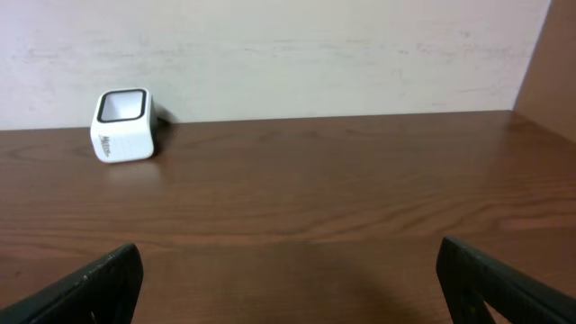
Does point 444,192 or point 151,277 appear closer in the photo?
point 151,277

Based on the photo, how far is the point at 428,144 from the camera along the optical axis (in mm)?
503

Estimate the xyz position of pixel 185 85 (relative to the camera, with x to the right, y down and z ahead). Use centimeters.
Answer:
(-19.5, -14.8, 57.0)

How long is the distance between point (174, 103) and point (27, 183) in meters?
0.269

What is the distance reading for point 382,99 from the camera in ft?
1.997

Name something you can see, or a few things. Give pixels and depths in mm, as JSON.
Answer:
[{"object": "pale wall", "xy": [288, 45], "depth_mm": 544}]

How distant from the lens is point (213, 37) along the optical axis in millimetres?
530

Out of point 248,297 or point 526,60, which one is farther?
point 526,60

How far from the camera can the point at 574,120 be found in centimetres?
50.9

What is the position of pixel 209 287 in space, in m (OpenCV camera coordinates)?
(-0.071, 0.118, 0.270)

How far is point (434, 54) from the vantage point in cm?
56.9

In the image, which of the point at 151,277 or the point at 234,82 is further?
the point at 234,82

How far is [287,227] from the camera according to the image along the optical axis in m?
0.336

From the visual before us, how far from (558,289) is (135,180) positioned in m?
0.502

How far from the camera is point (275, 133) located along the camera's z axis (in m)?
0.549

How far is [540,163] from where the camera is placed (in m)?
0.446

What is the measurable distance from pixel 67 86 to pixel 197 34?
0.276 meters

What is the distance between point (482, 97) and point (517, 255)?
439mm
